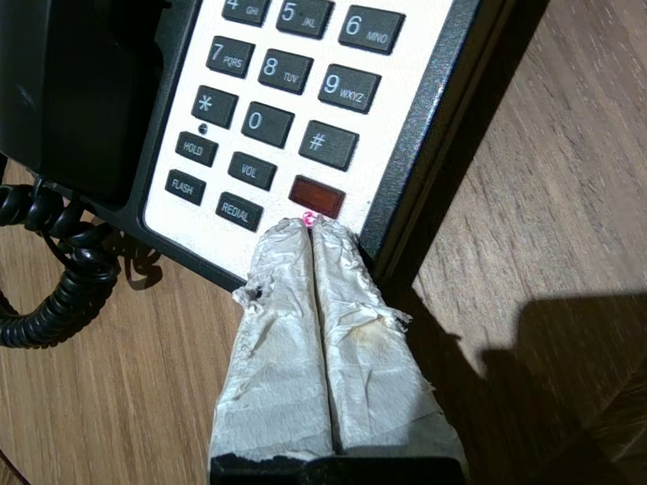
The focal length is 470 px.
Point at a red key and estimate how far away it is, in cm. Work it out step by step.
Position in the image: (315, 197)
Endpoints: (292, 187), (341, 206)
Apparent span = √((341 − 292)² + (206 − 187)²) = 53 px
Actual span ≈ 1.5 cm
Distance from the camera = focal length × actual span / apparent span = 470 × 1.5 / 53 = 13.3 cm
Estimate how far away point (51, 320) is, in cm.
20.3
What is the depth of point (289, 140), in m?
0.129
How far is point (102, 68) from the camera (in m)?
0.142
